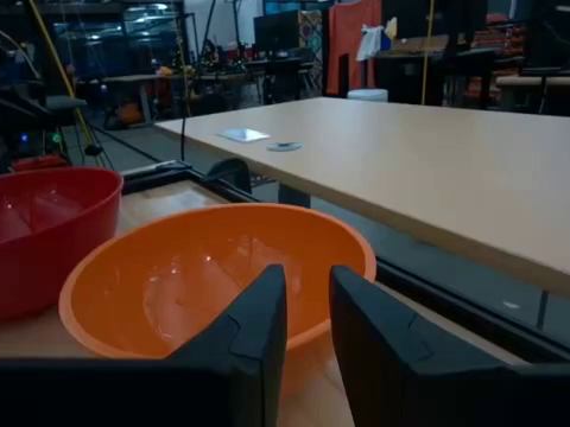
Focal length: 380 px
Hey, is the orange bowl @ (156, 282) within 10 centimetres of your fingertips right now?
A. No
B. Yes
A. No
